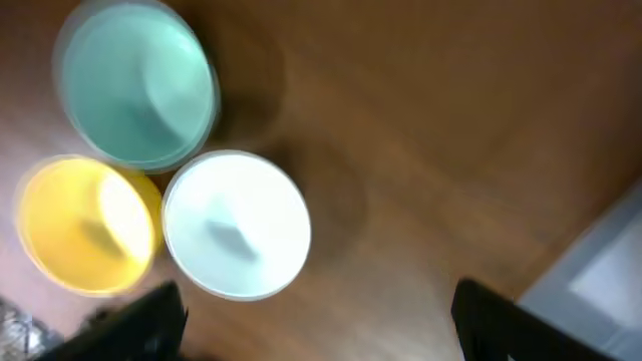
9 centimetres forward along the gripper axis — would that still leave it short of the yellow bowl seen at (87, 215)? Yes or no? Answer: yes
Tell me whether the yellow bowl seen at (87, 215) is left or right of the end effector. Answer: left
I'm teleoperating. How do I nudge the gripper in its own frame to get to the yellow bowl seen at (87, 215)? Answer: left by 23.1 centimetres, then down by 9.8 centimetres, then forward by 20.0 centimetres
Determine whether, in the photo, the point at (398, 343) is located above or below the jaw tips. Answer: below
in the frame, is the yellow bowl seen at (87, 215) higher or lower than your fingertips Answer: higher
